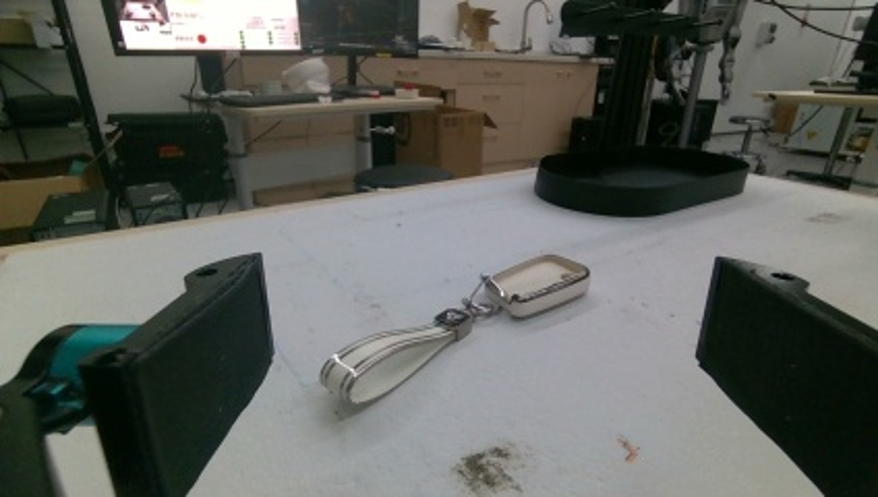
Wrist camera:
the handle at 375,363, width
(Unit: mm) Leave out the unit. 23
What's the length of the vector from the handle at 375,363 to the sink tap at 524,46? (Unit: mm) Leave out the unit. 3435
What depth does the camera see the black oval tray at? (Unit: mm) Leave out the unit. 619
